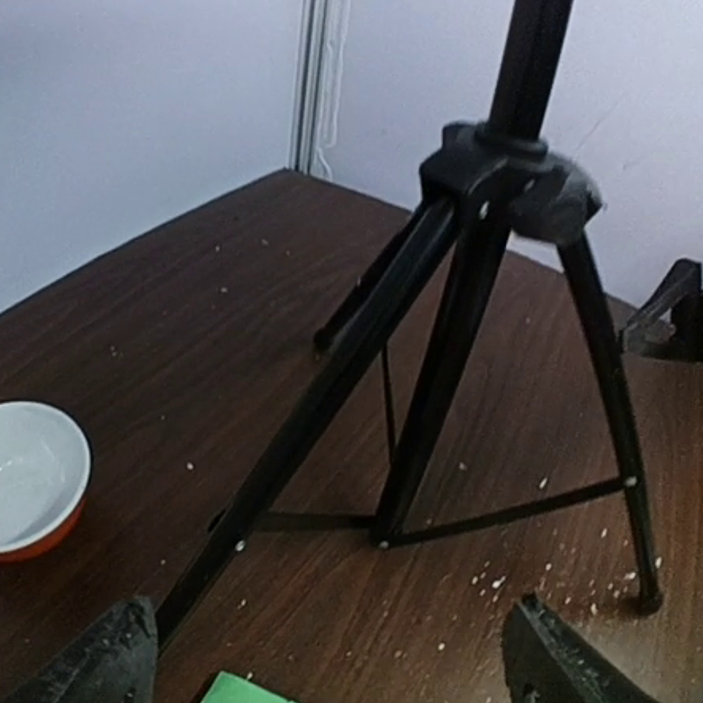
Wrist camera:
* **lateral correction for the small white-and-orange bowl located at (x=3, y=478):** 23 cm to the left.
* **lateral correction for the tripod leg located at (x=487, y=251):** 6 cm to the right.
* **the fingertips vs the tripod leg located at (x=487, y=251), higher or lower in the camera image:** Lower.
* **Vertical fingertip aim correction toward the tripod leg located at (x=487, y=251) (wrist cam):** Up.
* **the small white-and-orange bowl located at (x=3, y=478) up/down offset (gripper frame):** 12 cm down.
